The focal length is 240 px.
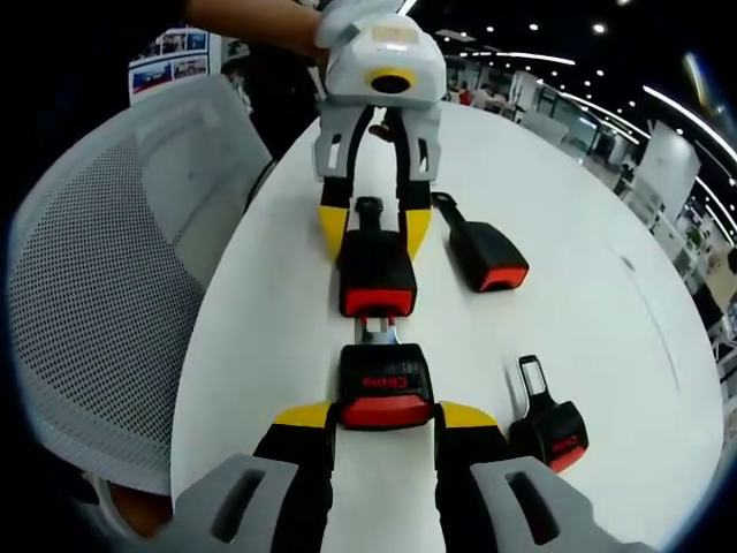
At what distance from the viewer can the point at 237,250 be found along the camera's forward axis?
0.689 ft

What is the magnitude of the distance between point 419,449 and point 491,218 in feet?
0.88

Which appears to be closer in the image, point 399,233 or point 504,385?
point 504,385

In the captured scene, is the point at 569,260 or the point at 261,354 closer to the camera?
the point at 261,354

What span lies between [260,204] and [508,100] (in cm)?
535.2

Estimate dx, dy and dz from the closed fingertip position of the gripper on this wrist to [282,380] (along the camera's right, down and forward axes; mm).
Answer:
(-63, -2, 14)

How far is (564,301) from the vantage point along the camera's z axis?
0.20 m

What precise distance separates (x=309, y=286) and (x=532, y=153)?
2.674ft

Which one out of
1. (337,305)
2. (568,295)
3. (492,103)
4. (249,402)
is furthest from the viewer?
(492,103)

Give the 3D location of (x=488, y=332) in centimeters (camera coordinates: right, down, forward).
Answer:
(8.7, 3.5, 17.2)

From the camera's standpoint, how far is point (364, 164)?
34.7 centimetres

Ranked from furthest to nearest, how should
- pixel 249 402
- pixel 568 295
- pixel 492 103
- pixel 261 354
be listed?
pixel 492 103 → pixel 568 295 → pixel 261 354 → pixel 249 402

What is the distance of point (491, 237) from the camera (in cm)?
19.7

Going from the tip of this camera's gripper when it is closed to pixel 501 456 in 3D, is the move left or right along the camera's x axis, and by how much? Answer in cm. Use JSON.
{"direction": "right", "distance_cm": 3.6}

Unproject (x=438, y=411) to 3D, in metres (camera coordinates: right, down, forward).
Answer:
(0.029, 0.057, 0.100)

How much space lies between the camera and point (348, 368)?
0.12 m

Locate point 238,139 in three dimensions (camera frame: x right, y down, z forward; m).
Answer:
(-0.203, -0.218, 0.273)

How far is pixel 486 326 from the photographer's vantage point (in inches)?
6.89

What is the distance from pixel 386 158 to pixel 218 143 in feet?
0.88

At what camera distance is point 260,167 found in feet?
1.05

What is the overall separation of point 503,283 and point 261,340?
0.20 m

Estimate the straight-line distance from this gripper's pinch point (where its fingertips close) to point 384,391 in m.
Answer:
0.02

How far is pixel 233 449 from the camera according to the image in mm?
105

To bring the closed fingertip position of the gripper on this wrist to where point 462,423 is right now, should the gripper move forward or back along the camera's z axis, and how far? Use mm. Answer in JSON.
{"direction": "back", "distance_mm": 44}

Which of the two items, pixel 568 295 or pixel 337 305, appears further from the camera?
pixel 568 295

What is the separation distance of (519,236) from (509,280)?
4.43 inches

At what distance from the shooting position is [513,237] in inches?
10.01
